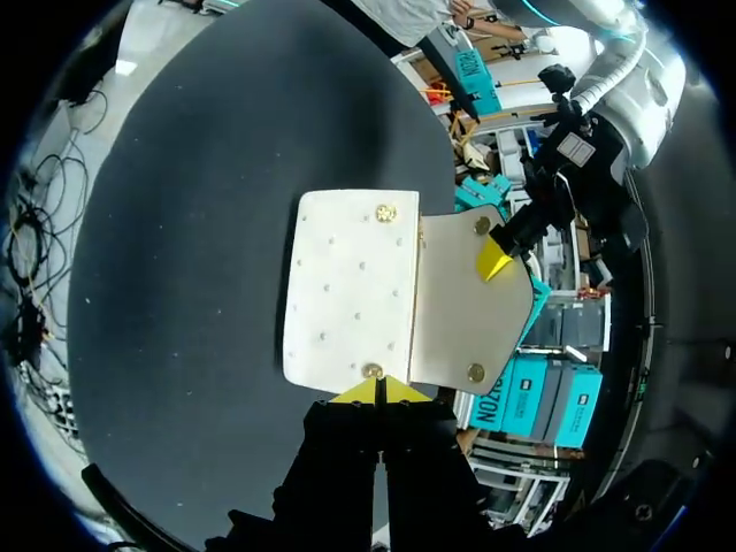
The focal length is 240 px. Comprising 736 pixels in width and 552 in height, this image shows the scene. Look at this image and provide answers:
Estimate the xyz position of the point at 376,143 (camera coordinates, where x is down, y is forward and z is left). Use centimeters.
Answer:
(-24.9, 37.4, 0.8)

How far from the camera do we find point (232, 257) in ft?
0.668

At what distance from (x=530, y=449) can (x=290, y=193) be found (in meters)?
3.128

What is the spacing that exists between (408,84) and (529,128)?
323.1 cm

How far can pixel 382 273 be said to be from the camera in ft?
0.715

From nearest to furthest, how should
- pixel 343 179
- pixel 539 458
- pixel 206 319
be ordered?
pixel 206 319, pixel 343 179, pixel 539 458

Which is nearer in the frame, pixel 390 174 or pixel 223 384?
pixel 223 384

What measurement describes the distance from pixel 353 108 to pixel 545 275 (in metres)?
2.643

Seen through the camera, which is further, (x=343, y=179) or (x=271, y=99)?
(x=343, y=179)

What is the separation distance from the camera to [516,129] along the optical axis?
253.6cm

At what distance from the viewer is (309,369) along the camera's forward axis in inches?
8.73

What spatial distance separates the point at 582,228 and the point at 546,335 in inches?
73.64

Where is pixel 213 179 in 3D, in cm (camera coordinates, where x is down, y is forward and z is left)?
(-10.2, 17.8, 16.2)

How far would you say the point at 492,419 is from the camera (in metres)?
0.908

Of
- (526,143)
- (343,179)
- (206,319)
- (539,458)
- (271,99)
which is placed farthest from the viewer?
(526,143)

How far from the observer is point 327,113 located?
284mm

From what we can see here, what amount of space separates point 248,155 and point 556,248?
2.872 meters

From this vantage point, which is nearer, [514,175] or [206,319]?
[206,319]

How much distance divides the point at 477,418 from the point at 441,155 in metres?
1.076

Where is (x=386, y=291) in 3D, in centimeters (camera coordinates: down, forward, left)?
(0.5, 21.5, -0.5)

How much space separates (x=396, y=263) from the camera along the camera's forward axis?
0.217 metres

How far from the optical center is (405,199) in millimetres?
221

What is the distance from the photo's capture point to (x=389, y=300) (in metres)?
0.213
